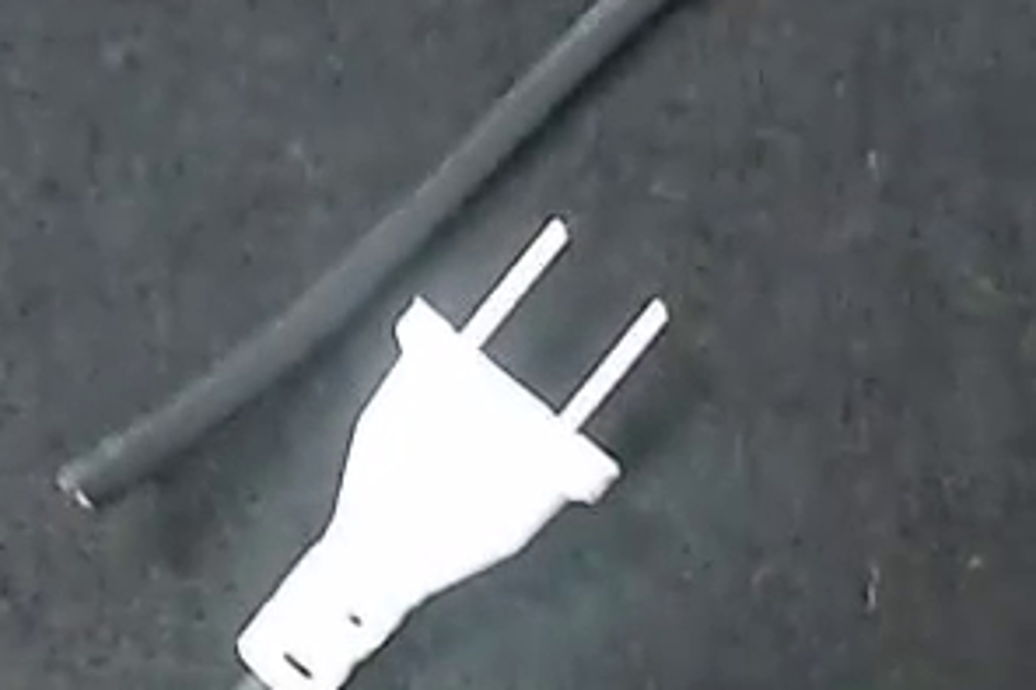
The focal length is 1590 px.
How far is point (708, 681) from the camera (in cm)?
15.3
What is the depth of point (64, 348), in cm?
16.4
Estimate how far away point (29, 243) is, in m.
0.165
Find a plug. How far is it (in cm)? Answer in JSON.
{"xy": [467, 464], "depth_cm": 14.7}
